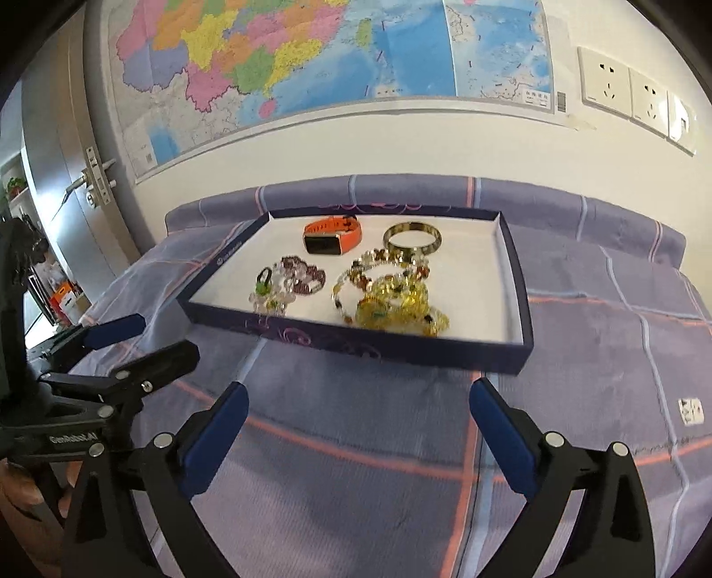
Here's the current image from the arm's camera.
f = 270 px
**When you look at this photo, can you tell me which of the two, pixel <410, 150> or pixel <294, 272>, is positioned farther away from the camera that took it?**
pixel <410, 150>

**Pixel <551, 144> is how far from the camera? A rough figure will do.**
242 mm

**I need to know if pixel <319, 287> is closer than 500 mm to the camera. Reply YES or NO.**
YES

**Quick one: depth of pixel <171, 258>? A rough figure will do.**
358 mm

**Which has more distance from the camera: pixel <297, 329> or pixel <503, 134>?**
pixel <503, 134>

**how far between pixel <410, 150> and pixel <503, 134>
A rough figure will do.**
130 mm

